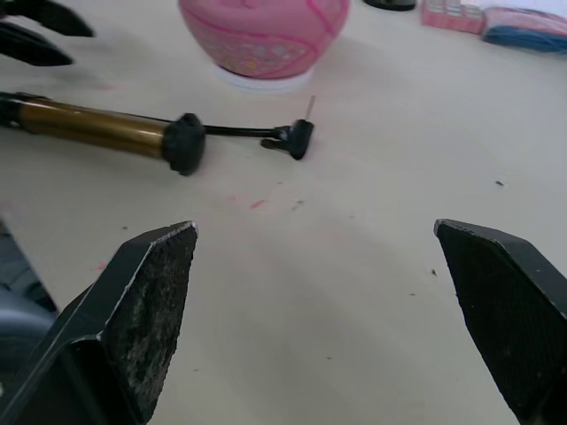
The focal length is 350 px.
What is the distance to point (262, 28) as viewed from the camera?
29.2 centimetres

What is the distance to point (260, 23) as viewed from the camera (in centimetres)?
29.0

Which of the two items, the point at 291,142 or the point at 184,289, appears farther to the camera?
the point at 291,142

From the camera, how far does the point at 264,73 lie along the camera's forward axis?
1.114 ft

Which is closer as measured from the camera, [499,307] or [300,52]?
[499,307]

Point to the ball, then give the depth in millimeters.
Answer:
(260, 32), 294 millimeters

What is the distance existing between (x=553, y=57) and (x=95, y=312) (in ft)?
2.10

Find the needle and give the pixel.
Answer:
(310,106)

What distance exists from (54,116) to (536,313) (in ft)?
1.03

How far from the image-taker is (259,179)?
0.26 meters

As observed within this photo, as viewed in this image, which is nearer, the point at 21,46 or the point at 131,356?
the point at 131,356

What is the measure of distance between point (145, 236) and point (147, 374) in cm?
2.8

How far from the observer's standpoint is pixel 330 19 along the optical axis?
0.989 ft

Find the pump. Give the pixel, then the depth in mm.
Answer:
(98, 126), 256 mm

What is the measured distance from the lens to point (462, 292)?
88 mm

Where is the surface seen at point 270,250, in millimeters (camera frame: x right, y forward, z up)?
(-9, 216, -27)

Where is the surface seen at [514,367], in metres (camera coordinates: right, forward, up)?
(0.046, 0.068, -0.032)

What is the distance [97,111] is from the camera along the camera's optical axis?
10.45 inches

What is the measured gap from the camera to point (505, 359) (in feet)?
0.23

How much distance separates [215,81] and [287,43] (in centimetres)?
10.2
